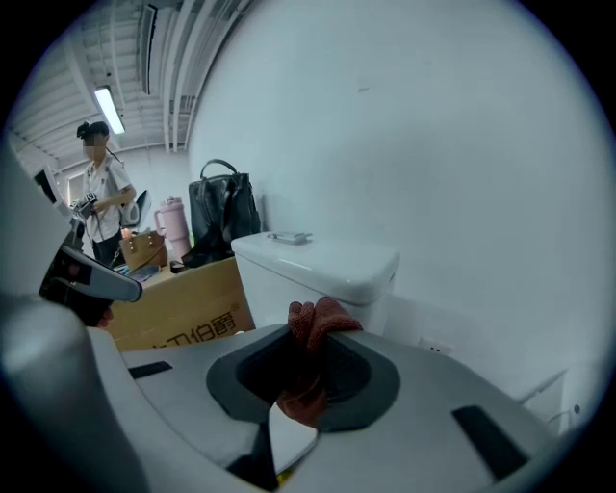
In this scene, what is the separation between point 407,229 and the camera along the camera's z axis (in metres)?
0.253

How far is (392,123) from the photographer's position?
211mm

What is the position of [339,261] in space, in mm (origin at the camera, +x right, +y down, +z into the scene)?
(37, 17, 167)

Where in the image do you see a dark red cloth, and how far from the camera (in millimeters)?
[313,331], 91 millimeters

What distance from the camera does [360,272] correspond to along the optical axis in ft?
0.456

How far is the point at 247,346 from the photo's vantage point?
0.064m

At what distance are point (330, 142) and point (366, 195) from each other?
16.7 centimetres

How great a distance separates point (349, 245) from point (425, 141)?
0.794ft

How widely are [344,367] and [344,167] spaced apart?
14.26 inches

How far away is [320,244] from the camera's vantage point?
9.38 inches

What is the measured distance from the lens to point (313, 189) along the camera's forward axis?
1.293 ft

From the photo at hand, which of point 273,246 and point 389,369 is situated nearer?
point 389,369

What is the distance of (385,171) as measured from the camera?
253mm

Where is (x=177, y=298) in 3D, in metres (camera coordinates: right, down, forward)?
(-0.395, 0.157, 0.339)

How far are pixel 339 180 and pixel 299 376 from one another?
14.43 inches

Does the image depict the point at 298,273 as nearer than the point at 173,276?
Yes

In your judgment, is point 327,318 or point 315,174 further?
point 315,174

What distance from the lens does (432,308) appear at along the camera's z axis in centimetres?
24.0

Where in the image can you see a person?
(97,188)
